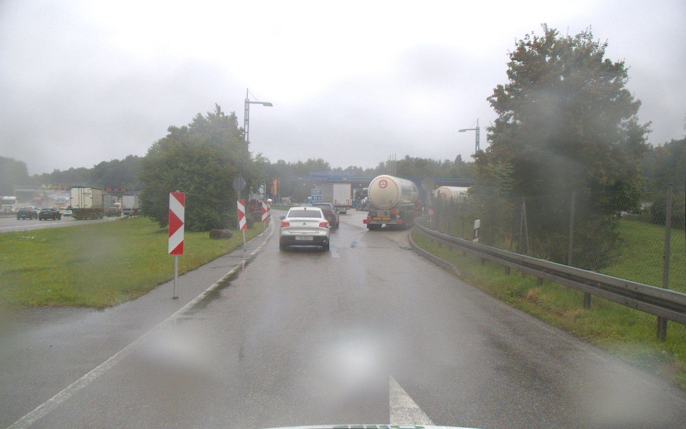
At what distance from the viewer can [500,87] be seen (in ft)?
90.0

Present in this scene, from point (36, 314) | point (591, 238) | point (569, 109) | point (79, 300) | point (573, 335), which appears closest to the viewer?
point (573, 335)

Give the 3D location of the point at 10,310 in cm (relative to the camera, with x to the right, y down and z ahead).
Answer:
(-476, 134, 812)

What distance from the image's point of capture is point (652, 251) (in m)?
65.7

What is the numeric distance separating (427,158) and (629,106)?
1214 centimetres

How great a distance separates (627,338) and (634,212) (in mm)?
19693

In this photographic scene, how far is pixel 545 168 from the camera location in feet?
81.7

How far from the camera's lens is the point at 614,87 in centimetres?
2382

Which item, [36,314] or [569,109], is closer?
[36,314]

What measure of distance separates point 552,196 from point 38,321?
2343cm

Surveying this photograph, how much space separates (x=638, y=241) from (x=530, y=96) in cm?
5459

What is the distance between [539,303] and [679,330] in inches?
114

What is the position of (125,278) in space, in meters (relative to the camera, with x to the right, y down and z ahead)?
(-4.42, 1.28, 11.44)

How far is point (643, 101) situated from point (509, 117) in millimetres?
5965

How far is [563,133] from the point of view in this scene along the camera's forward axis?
77.2 feet

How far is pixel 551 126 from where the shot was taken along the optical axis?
23734 millimetres

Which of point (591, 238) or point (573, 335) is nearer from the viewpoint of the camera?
point (573, 335)

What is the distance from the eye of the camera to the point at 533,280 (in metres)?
11.6

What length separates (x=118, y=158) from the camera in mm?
9308

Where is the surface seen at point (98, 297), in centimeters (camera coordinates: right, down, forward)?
(-393, 130, 907)

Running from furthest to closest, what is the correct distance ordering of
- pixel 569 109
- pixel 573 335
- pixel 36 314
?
pixel 569 109, pixel 36 314, pixel 573 335

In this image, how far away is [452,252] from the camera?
1756cm
